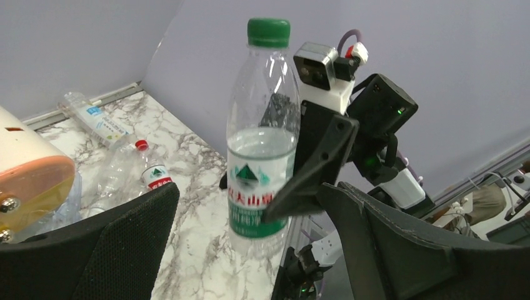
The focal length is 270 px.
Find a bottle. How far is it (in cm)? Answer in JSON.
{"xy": [264, 115], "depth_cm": 20.5}
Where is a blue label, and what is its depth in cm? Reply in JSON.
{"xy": [92, 110], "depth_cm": 67.5}
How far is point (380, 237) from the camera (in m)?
0.091
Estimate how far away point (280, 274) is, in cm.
78.8
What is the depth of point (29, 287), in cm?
5.7
